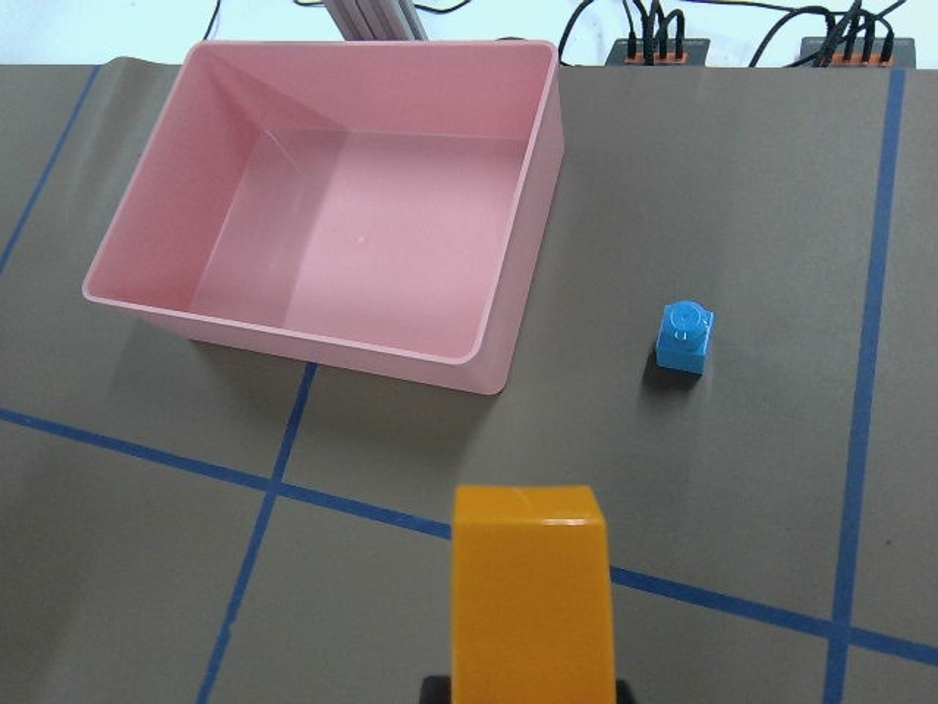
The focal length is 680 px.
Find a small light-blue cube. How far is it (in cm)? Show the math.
Position in the image: (682, 343)
Edges: (660, 330), (708, 340)
Size in pixels = √((708 - 660)² + (340 - 330)²) = 49 px
True size ≈ 3.0 cm
Depth = focal length × true size / size in pixels = 680 × 3.0 / 49 = 41.6 cm
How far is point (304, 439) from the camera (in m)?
0.53
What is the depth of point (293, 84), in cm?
58.7
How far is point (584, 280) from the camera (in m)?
0.51
